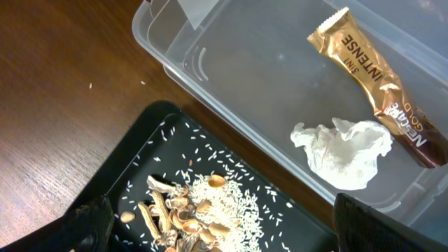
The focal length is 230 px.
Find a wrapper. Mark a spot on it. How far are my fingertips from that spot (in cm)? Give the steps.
Where the fingertips would meet: pixel (222, 207), depth ~ 9.5 cm
Wrapper: pixel (371, 70), depth ~ 22.4 cm
Ahead = object depth - fingertip depth = 22.4 - 9.5 = 12.9 cm
Right of the fingertips ~ 14.7 cm
Down from the fingertips ~ -9.0 cm
Total distance = sqrt(ahead**2 + right**2 + down**2) = sqrt(12.9**2 + 14.7**2 + (-9.0)**2) = 21.5 cm
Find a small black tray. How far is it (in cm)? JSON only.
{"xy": [141, 168], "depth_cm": 27.6}
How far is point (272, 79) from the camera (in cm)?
26.5
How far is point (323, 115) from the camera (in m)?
0.257
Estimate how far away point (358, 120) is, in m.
0.252
